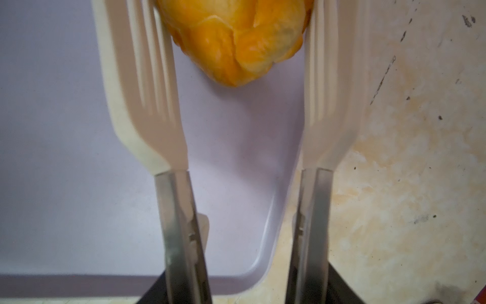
How far should I advance the hand so its fingertips are level with the golden pastry near (237, 39), in cm? Roughly is fine. Spell it out.
Answer:
Three centimetres.
For alignment with the golden pastry near (237, 39), how much vertical motion in the tool frame does the gripper need, in cm? Roughly is fine. Spell it out.
Answer:
Nine centimetres up.
